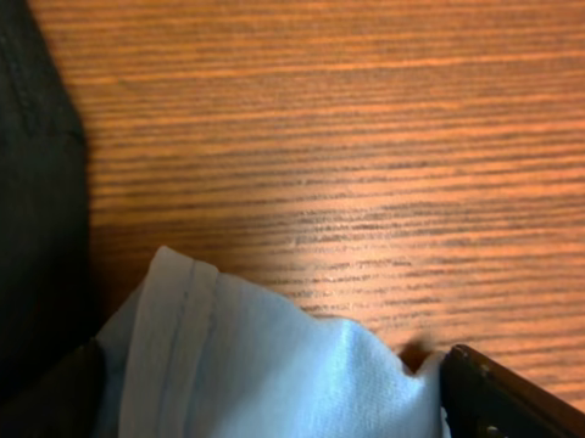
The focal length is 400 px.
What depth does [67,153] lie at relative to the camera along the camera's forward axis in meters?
0.101

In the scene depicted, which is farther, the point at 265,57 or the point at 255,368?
the point at 265,57

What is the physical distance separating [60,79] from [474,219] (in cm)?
12.5

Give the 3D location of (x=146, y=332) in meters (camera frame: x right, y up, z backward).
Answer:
(-0.035, -0.027, -0.093)

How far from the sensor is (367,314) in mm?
108

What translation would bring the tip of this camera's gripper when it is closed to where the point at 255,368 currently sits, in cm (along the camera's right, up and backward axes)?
(-0.4, -0.2, 0.0)

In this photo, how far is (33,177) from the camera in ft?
0.312

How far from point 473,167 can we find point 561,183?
1.08 inches

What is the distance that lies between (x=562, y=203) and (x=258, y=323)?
96 mm

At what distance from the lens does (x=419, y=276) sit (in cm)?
11.2

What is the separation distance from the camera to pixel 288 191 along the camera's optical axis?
0.112m

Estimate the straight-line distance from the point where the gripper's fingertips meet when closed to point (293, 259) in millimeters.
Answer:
27

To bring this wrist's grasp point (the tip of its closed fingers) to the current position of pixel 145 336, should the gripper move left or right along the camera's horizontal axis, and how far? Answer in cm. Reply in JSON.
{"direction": "left", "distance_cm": 3.0}

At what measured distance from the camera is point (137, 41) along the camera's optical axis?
116 millimetres

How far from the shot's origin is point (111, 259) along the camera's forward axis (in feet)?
0.341

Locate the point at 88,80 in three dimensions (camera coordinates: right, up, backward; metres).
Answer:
(-0.059, 0.040, -0.112)

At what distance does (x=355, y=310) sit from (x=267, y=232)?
0.105 feet

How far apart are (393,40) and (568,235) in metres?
0.078

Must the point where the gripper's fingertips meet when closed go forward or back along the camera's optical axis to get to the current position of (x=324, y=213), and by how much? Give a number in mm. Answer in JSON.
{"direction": "forward", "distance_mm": 17}

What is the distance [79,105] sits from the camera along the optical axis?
11.0cm

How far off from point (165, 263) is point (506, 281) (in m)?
0.094

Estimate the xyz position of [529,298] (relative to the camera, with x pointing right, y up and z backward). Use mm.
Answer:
(67, -23, -114)

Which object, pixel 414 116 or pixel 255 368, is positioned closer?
pixel 255 368

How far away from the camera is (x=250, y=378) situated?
3.72 inches
